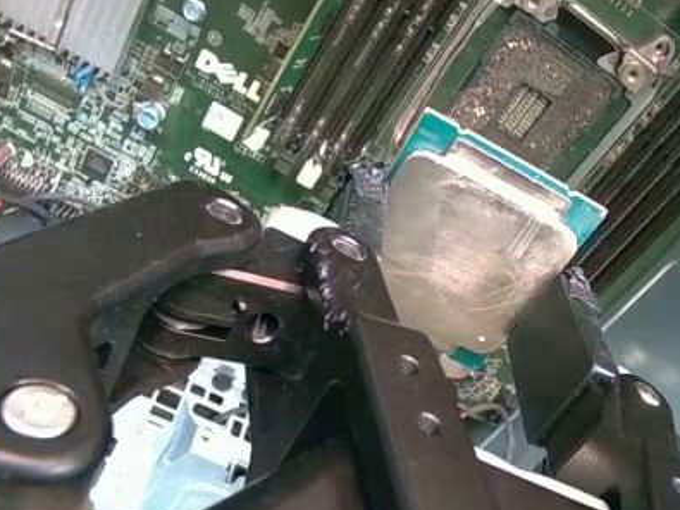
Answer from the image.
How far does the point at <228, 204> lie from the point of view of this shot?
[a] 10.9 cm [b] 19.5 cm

[a]

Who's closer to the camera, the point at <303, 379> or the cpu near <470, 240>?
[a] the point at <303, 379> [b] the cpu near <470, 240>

[a]

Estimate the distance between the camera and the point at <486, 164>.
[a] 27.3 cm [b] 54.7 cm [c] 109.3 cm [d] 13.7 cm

[d]

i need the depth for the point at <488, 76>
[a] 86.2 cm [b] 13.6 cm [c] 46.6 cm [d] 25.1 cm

[d]

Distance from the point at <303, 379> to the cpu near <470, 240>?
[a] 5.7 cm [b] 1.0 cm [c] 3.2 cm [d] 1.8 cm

[a]

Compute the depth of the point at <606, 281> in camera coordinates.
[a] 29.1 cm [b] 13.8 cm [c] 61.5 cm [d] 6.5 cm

[a]

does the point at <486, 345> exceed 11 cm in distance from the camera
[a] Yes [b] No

[a]

